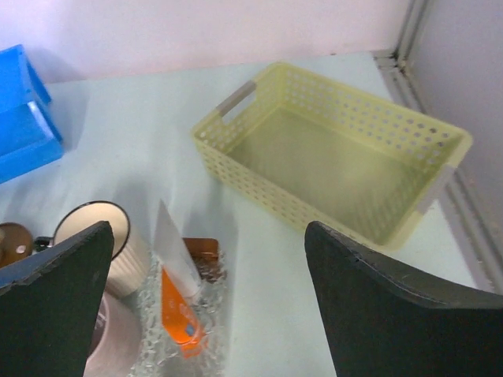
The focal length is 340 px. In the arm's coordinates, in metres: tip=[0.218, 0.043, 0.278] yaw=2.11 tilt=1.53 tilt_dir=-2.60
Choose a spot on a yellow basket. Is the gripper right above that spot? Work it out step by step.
Yellow basket: pixel (344, 160)
Going straight down, the gripper lands at: (251, 353)
Offset right in the picture ~ 0.157 m
Offset up in the picture ~ 0.256 m
Picture right, in the arm's axes = (cos(yaw), sin(yaw)) = (cos(2.11), sin(2.11)) = (-0.513, 0.858)
Picture up, in the arm's axes = (-sin(yaw), cos(yaw)) = (-0.858, -0.513)
Move = offset right * picture right + offset up * picture up = 0.157 * (-0.513, 0.858) + 0.256 * (-0.858, -0.513) = (-0.300, 0.003) m
Goal = tip + move = (0.218, 0.043) + (-0.300, 0.003) = (-0.082, 0.046) m
Length of the move = sqrt((-0.300)**2 + 0.003**2) = 0.300 m
Lined up (within 0.02 m)? 0.300 >= 0.02, so no
